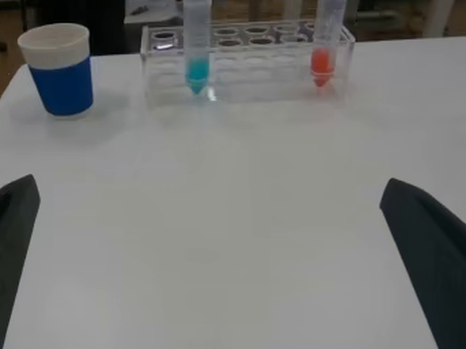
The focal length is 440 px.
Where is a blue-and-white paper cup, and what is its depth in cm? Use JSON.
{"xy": [61, 90], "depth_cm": 49.2}
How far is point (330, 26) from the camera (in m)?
0.479
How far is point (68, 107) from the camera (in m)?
0.513
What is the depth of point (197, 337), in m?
0.300
